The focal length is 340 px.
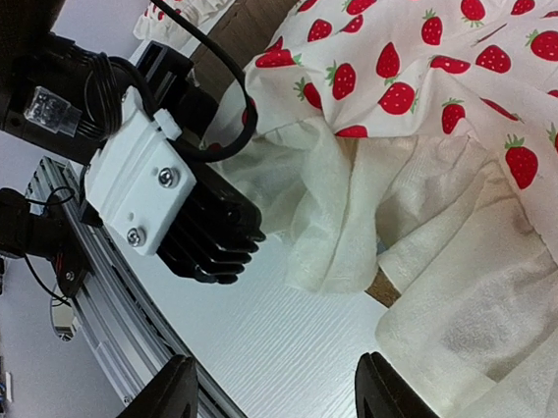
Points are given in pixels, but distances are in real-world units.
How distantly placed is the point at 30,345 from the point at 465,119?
0.68 metres

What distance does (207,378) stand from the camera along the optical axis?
31.7 centimetres

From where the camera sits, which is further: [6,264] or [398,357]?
[6,264]

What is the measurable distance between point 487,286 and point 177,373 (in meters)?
0.11

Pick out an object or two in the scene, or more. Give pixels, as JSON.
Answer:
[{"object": "strawberry blanket", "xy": [443, 52]}]

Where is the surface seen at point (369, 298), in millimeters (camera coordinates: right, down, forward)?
(76, 75, 269)

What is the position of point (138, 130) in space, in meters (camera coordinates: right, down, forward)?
(-0.055, -0.030, 0.122)

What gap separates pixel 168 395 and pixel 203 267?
0.05 metres

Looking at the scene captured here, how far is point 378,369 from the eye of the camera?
8.2 centimetres

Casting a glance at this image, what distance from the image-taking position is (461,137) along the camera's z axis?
0.14m

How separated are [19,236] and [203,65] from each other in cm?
37.2

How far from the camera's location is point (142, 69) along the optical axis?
182 mm

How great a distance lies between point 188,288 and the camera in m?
0.35

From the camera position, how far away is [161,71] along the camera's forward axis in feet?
0.50

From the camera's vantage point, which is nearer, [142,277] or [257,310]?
[257,310]

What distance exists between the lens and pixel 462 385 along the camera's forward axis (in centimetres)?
11.4

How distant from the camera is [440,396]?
0.12 metres

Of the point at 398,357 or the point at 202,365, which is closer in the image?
the point at 398,357
